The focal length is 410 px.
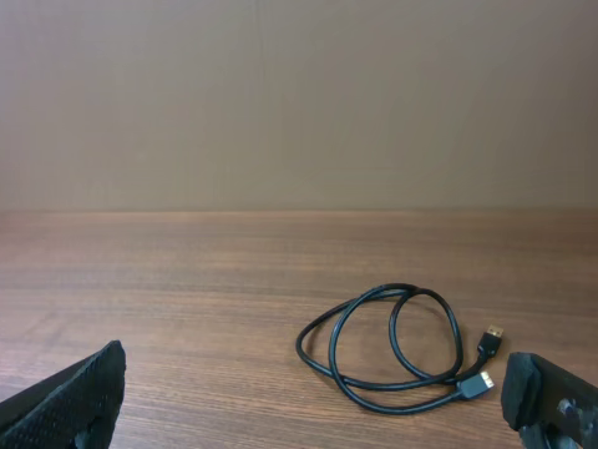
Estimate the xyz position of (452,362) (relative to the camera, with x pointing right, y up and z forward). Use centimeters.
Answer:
(12.9, -11.5, 33.1)

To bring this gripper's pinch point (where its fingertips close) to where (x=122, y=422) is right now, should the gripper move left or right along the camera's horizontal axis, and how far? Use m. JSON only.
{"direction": "left", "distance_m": 0.142}

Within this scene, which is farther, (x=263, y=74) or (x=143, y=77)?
(x=143, y=77)

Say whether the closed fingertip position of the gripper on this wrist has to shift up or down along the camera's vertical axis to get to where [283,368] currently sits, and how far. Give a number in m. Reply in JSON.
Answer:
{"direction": "down", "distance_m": 0.089}

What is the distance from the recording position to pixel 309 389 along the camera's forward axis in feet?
1.065

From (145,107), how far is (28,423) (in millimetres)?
651

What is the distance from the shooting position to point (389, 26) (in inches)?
20.09

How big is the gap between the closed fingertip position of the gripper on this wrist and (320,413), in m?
0.235

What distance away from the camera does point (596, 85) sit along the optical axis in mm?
480

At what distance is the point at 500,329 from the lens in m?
0.354

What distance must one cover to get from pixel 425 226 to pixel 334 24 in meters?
0.296

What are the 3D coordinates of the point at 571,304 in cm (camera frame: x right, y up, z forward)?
(26.3, -7.8, 37.4)

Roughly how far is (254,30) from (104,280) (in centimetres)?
38.5

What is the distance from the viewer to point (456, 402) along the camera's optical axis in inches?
11.62

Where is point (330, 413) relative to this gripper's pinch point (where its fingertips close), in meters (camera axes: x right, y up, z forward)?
(0.019, -0.107, 0.208)

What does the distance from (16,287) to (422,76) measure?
23.45 inches

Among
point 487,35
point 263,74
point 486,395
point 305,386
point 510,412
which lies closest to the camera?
point 510,412

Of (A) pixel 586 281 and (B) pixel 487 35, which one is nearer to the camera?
(A) pixel 586 281

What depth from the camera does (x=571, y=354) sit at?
0.320 metres

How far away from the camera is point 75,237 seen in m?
0.660

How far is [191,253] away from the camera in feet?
1.848

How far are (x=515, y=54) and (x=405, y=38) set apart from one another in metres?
0.138

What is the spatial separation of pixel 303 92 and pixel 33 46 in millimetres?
438

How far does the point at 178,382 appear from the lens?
1.148 ft

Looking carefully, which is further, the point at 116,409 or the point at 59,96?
the point at 59,96

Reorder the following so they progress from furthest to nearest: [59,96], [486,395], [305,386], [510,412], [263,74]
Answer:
[59,96] → [263,74] → [305,386] → [486,395] → [510,412]

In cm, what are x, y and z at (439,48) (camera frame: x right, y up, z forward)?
(18.0, 22.6, 50.6)
